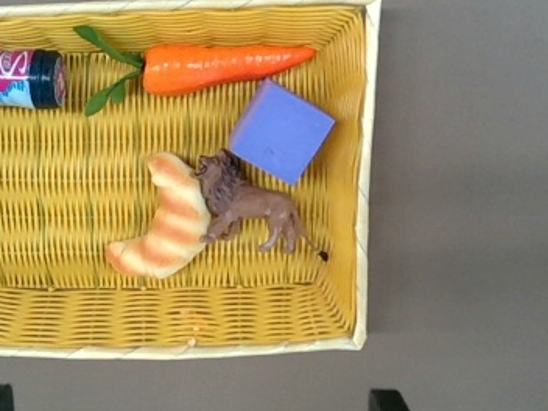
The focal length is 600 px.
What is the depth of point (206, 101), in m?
0.524
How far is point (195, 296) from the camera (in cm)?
55.6
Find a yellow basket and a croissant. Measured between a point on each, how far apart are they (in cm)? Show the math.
Yellow basket: pixel (13, 196), depth ≈ 54.5 cm
Croissant: pixel (173, 242), depth ≈ 51.8 cm
Difference in the image plane ≈ 15.3 cm
Depth difference = 54.5 - 51.8 = 2.7 cm
Straight-line distance = sqrt(difference in the image plane^2 + depth difference^2) = sqrt(15.3^2 + 2.7^2) = 15.5 cm
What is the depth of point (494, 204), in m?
0.543
